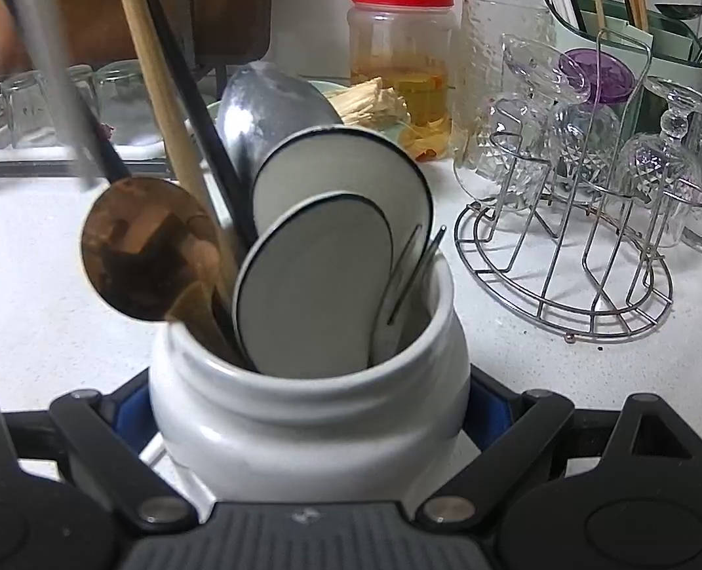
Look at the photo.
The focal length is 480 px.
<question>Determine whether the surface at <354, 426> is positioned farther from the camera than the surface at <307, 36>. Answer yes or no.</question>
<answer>no</answer>
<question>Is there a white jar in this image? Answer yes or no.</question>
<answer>yes</answer>
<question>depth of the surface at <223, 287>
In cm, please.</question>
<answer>About 9.3 centimetres.</answer>
